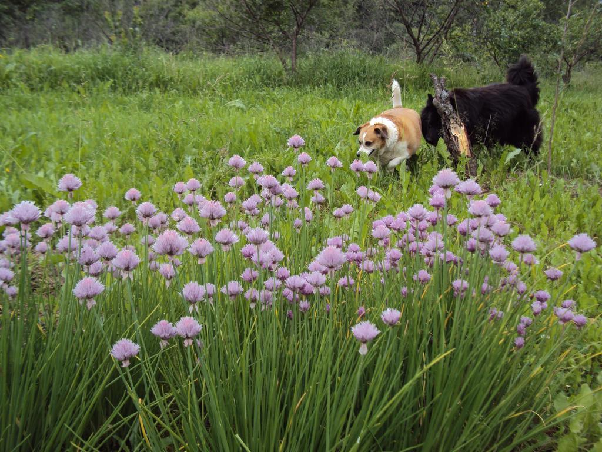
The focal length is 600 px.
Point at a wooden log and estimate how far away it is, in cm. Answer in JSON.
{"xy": [452, 125], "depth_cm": 399.6}
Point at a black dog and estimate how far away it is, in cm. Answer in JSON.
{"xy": [495, 111], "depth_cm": 434.6}
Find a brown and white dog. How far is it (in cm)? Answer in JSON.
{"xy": [391, 133], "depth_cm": 395.3}
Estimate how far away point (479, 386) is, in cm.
185.9
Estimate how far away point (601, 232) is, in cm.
315.9
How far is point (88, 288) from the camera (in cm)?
184.9
